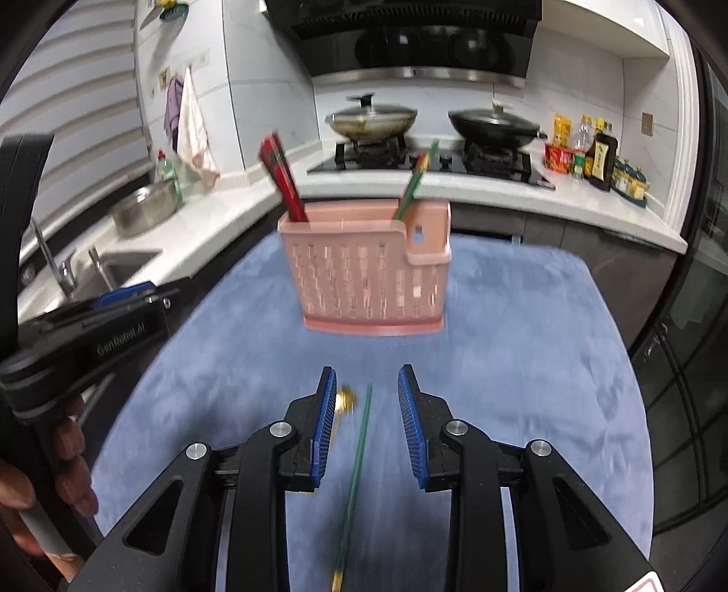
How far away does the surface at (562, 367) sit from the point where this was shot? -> Approximately 11.2in.
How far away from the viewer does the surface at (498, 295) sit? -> Looks like 15.4in.
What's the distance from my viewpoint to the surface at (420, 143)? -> About 41.5in from the camera.
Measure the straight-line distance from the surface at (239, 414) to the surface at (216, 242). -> Close to 15.6in.
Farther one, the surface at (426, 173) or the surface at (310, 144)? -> The surface at (310, 144) is farther.
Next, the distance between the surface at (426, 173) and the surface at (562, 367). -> roughly 24.6in
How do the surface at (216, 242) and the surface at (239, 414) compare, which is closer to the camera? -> The surface at (239, 414) is closest.
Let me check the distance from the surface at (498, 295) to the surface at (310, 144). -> I get 42.7in.
